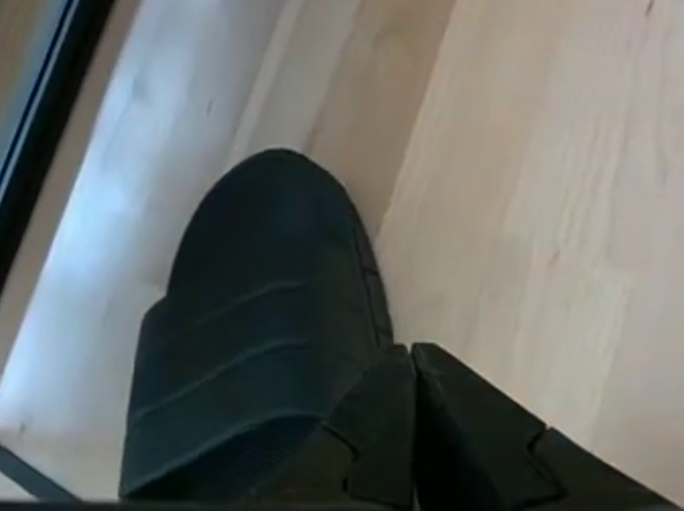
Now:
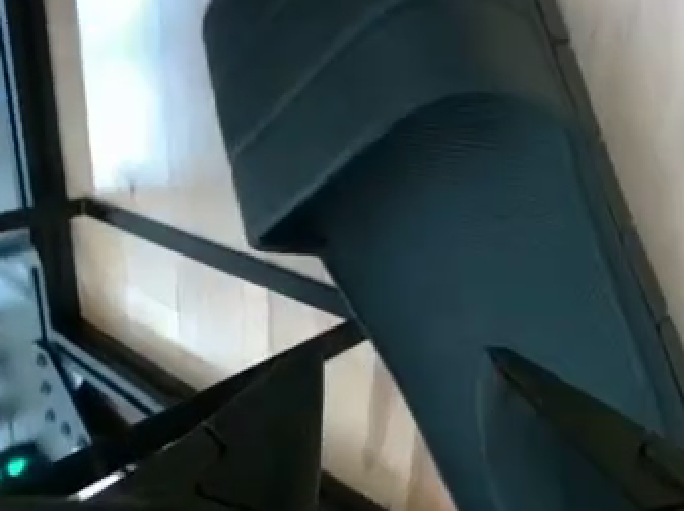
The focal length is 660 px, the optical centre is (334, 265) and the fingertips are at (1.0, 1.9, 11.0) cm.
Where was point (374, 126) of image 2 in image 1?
[240, 425]
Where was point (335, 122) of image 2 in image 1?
[213, 416]
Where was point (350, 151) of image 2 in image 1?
[217, 439]
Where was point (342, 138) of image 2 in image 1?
[215, 428]
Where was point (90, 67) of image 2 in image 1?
[33, 316]
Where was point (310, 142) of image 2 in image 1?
[193, 425]
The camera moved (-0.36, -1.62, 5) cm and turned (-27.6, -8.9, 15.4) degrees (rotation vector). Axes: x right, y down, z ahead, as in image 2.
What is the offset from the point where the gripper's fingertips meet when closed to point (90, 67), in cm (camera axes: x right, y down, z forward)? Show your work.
Same point in image 1: (33, 316)
Lens distortion: small
Without the rotation = (33, 316) rotated by (27.6, 8.9, -15.4) degrees = (118, 61)
Disparity in x = 118 - 90 = 28 px
Pixels from centre = 118 - 334 = -216 px
Depth = (focal length · move right - pixels from centre · move ahead) / disparity = (660 · (-0.36) - (-216) · 5) / 28 = (-237.6 - (-1080)) / 28 = 842.4 / 28 = 30.1 cm
Right of the camera = (x - centre x) · depth / focal length = (90 - 334) · 30.1 / 660 = -11.1 cm
Down from the camera = (y - centre y) · depth / focal length = (67 - 265) · 30.1 / 660 = -9.0 cm
Offset = (right, down, depth) - fingertips = (-11.1, -9.0, 30.1) - (1.0, 1.9, 11.0) = (-12.1, -10.9, 19.1) cm
Between the fingers? no
